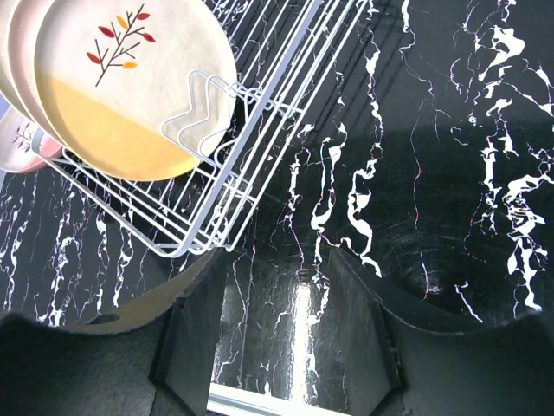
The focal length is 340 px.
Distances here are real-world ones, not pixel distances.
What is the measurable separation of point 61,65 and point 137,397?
33.8cm

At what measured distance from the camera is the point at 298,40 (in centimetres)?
28.6

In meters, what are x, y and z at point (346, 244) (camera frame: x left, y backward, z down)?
(-0.066, -0.340, 0.033)

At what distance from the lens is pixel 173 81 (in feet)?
1.21

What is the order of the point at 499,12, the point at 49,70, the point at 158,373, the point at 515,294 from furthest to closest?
the point at 499,12 > the point at 49,70 > the point at 515,294 > the point at 158,373

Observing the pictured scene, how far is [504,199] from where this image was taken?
0.946 feet

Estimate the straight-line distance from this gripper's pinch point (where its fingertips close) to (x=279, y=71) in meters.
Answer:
0.19

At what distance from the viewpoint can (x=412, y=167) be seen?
0.33 metres

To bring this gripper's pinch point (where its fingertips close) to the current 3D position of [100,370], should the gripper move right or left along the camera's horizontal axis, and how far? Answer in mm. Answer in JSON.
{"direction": "left", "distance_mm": 26}

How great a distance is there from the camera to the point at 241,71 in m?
0.45

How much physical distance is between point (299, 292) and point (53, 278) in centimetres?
41.9

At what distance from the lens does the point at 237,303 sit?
0.38 metres

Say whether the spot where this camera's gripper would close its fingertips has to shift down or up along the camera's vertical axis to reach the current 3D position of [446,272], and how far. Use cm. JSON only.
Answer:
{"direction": "down", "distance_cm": 3.4}

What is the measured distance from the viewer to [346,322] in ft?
0.39

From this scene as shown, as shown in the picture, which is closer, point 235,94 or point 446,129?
point 446,129

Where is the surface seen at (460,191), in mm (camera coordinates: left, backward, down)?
(-163, -305, -18)

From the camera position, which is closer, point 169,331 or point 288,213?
point 169,331

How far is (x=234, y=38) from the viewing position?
1.560 ft

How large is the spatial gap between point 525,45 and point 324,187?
0.23m

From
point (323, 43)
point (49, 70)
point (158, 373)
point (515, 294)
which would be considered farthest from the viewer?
point (323, 43)

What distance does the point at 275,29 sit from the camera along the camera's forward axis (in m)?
0.45

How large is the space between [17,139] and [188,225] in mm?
377

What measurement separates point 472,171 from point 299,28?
0.20 m

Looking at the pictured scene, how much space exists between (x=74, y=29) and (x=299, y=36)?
0.20 m

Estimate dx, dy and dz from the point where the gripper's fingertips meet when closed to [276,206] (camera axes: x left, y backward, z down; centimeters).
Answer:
(0.3, -23.5, -2.5)

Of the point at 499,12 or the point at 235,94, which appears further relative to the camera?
the point at 235,94

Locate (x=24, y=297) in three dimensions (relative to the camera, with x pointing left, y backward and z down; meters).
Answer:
(0.420, -0.550, 0.141)
